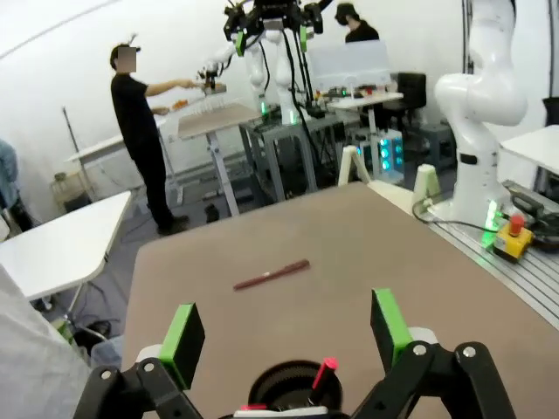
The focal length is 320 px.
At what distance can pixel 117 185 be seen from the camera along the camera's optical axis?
3.708m

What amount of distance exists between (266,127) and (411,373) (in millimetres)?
2316

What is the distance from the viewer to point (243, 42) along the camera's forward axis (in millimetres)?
433

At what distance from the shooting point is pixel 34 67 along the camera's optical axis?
2.774m

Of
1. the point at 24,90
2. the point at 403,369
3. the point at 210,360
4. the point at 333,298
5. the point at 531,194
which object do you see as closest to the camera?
the point at 403,369

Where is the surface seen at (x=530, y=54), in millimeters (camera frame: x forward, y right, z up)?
(1515, 1749, 1141)

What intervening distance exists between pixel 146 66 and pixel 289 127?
94.08 inches

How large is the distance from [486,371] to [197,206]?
329.4cm

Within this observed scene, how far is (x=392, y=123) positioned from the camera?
137.75 inches

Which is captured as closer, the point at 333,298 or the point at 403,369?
the point at 403,369

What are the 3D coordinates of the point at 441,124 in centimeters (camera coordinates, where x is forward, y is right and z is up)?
(291.9, 165.4, 95.7)

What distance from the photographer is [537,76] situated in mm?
1540

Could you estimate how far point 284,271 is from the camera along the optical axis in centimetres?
55.8

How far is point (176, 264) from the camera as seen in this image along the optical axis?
64.5cm

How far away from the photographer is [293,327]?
17.53 inches

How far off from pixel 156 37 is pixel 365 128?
2.718m

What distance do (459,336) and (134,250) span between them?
110.01 inches

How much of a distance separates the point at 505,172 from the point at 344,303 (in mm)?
2027

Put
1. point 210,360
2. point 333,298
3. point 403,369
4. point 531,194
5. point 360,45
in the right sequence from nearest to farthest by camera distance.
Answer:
1. point 403,369
2. point 210,360
3. point 333,298
4. point 531,194
5. point 360,45

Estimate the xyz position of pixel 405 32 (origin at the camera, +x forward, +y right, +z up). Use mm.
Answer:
(3128, 1465, 2180)

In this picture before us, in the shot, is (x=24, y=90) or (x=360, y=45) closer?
(x=360, y=45)

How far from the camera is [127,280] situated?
88.05 inches
